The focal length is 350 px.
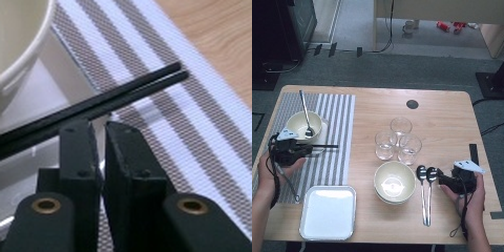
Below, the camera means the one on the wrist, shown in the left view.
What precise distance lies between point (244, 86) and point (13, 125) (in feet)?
0.45

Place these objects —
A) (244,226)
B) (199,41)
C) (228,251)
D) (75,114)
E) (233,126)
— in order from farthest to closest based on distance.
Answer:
(199,41), (233,126), (244,226), (75,114), (228,251)

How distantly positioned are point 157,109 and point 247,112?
53 millimetres

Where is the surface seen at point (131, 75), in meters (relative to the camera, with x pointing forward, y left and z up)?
(0.200, -0.002, 0.028)

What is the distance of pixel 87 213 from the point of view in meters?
0.08

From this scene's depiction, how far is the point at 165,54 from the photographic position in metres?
0.21

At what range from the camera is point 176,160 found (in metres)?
0.18

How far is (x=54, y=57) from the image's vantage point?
0.19m

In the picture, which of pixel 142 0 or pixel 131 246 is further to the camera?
pixel 142 0

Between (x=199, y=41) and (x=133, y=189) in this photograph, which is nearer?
(x=133, y=189)

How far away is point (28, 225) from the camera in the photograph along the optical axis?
63mm

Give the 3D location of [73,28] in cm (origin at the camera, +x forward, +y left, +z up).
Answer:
(20.6, 3.2, 5.8)

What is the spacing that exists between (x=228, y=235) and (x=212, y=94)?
0.15m

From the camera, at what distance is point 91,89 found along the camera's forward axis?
0.19 metres

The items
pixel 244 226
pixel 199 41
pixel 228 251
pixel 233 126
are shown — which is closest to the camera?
pixel 228 251

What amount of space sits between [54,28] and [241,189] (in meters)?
0.13

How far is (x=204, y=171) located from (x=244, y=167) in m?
0.02

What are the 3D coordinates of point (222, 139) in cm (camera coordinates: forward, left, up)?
(19.4, -4.9, -0.7)

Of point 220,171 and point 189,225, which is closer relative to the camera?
point 189,225

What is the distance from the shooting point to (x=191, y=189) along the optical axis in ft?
0.57

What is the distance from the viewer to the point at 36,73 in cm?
18.0

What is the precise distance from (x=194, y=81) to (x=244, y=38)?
2.22 inches

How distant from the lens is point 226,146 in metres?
0.19
